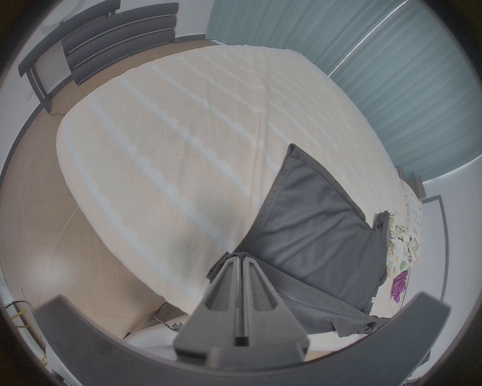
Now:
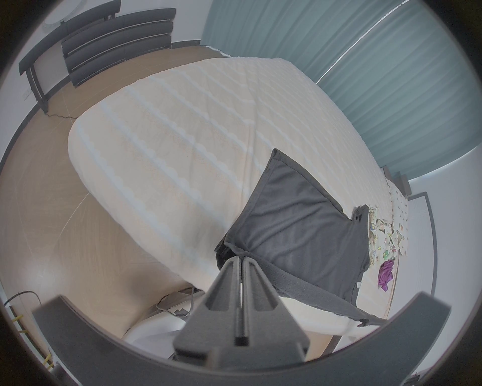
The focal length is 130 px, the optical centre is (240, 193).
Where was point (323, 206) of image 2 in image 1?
[347, 216]
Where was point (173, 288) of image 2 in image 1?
hidden
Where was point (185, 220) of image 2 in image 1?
[173, 240]
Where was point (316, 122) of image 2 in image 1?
[334, 115]
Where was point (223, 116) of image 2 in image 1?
[226, 104]
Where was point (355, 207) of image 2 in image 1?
[376, 213]
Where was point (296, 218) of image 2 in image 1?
[317, 232]
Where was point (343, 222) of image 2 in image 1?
[365, 233]
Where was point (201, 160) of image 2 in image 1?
[196, 158]
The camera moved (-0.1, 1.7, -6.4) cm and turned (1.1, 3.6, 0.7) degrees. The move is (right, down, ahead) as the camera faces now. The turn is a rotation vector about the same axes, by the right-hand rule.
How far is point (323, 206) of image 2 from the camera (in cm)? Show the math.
In image 1: (347, 216)
Lens distortion: too large to triangulate
Estimated depth: about 33.1 cm
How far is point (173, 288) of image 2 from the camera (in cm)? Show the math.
In image 1: hidden, so can't triangulate
Estimated depth: about 46.8 cm
